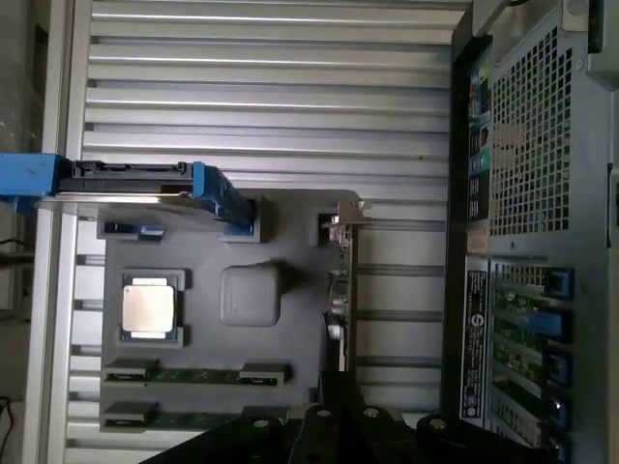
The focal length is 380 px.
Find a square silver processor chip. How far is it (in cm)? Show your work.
Position in the image: (147, 304)
Opposite edges: (122, 309), (173, 309)
Span in the image = 173 - 122 = 51 px
Actual span ~ 4.2 cm
Depth = focal length * actual span / span in the image = 380 * 4.2 / 51 = 31.3 cm
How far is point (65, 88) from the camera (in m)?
0.35
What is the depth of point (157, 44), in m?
0.34
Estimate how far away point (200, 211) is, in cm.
20.2
